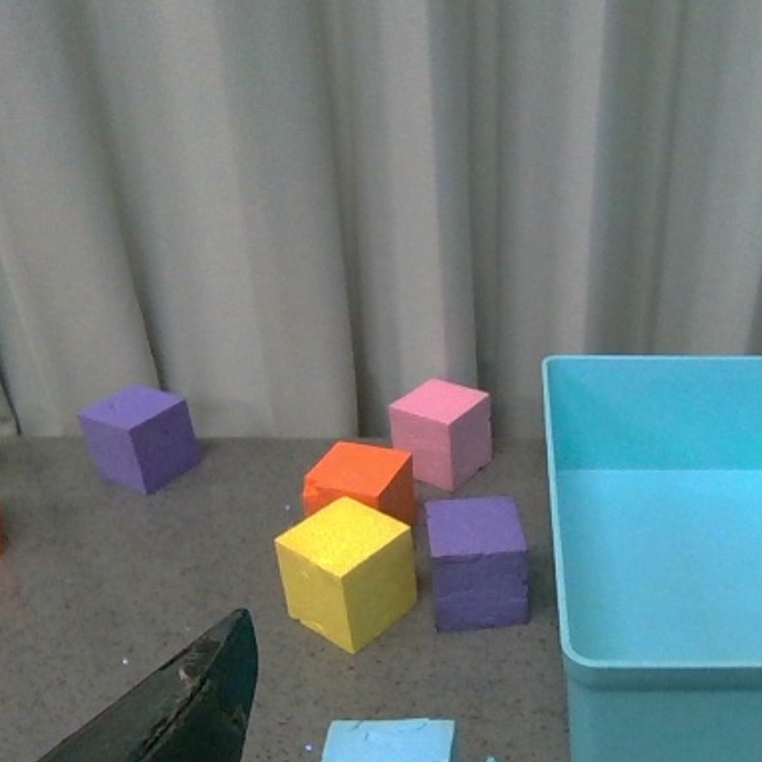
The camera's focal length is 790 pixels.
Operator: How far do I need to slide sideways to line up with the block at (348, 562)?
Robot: Roughly 0.096 metres left for the block at (348, 562).
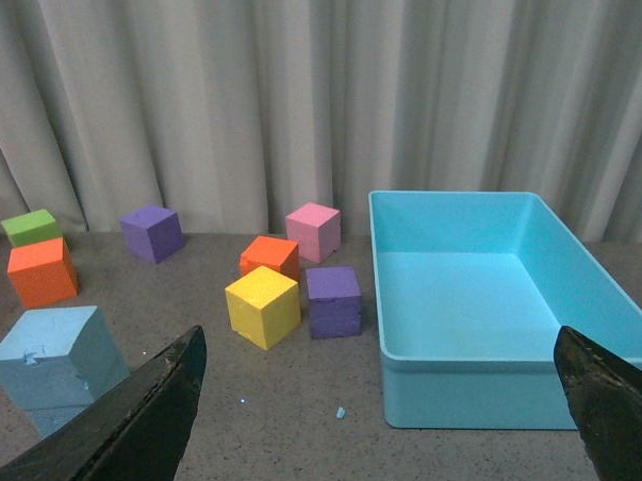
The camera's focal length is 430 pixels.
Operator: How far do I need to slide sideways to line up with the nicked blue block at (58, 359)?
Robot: Roughly 0.212 metres left for the nicked blue block at (58, 359).
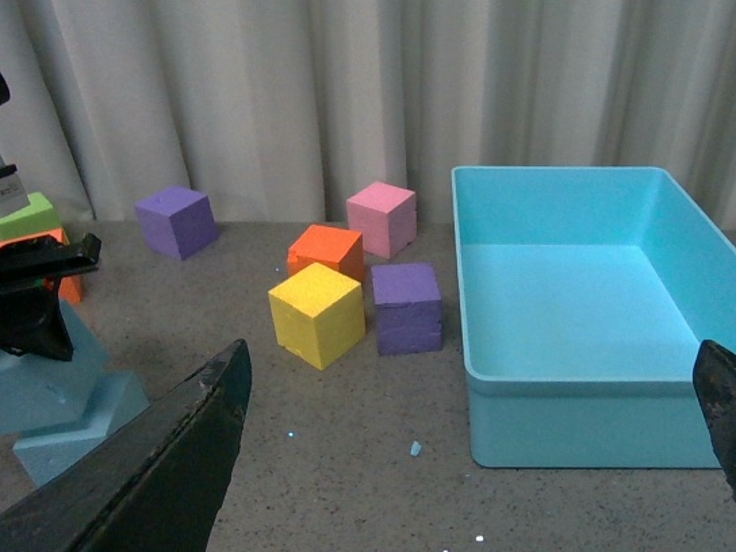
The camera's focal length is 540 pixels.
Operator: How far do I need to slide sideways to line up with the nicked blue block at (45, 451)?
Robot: Roughly 0.243 metres left for the nicked blue block at (45, 451).
